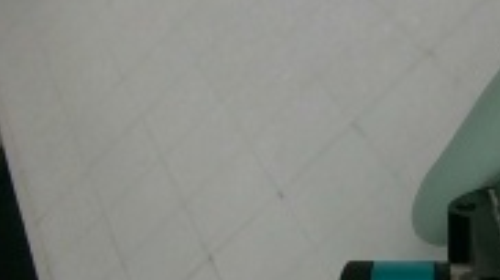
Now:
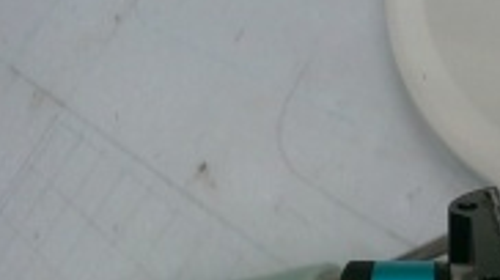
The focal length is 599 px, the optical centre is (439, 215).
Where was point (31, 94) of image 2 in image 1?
out of view
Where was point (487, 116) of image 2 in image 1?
out of view
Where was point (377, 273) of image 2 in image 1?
on the gripper
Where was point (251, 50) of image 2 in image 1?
out of view
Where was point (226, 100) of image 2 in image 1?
out of view
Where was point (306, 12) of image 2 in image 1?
out of view
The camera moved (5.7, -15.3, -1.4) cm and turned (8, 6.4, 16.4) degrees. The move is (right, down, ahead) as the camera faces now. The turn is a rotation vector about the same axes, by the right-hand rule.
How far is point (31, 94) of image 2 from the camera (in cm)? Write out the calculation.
In image 1: out of view, so can't triangulate
Estimated depth ≈ 28.6 cm
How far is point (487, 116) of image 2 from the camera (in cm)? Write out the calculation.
In image 1: out of view, so can't triangulate
Estimated depth ≈ 16.1 cm
